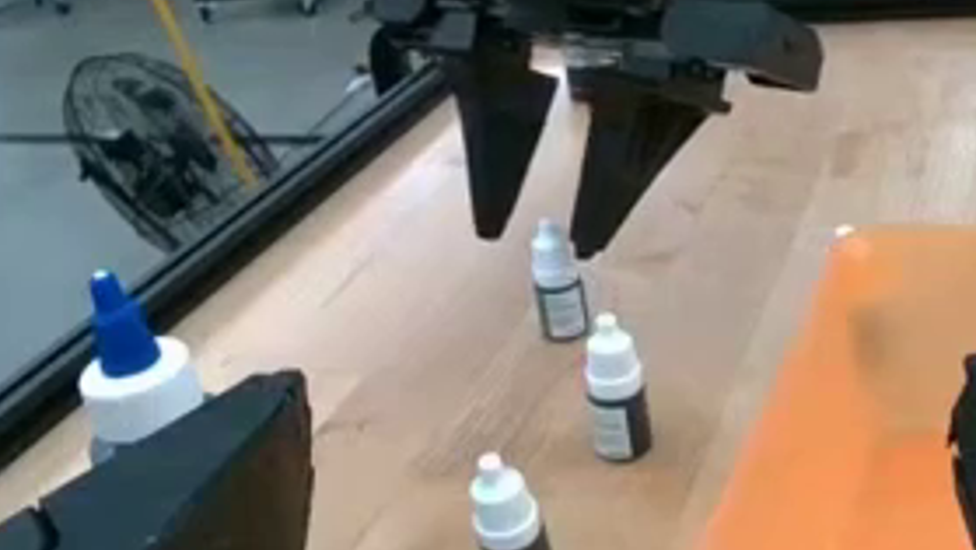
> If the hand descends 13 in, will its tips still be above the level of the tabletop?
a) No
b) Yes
a
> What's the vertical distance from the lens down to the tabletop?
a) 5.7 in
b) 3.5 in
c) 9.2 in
c
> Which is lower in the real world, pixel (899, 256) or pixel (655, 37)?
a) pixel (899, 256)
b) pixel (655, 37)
a
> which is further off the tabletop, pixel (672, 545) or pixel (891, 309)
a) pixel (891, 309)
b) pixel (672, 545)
a
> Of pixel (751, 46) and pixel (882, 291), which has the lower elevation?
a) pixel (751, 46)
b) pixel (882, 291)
b
